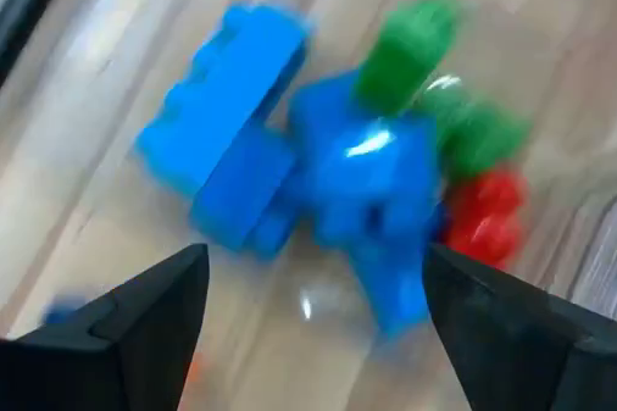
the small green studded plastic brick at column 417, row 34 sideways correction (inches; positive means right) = 2
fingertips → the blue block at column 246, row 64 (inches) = 7
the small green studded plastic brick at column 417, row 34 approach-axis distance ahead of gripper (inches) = 4
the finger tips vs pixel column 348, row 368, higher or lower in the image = higher
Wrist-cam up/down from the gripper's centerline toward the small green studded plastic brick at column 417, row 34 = up
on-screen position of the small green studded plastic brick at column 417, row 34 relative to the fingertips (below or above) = above
